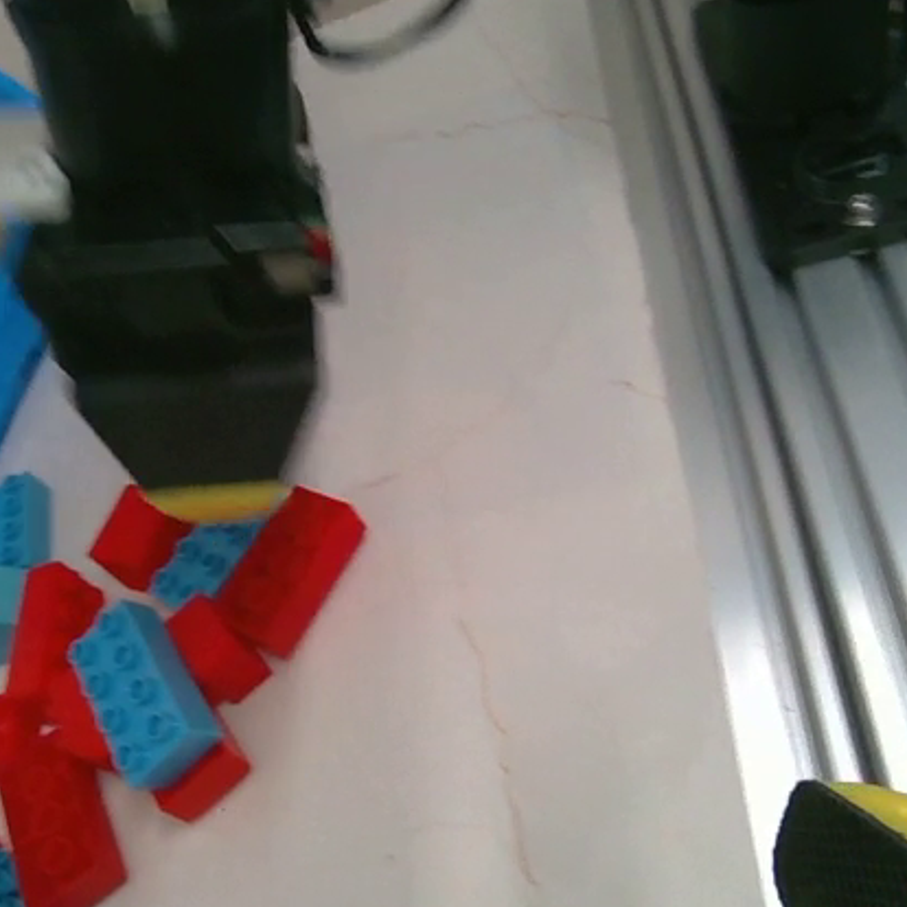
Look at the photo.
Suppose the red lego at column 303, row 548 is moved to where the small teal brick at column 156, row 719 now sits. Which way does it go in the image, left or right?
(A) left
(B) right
(A)
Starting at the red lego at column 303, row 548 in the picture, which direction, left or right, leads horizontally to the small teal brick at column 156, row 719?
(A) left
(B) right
(A)
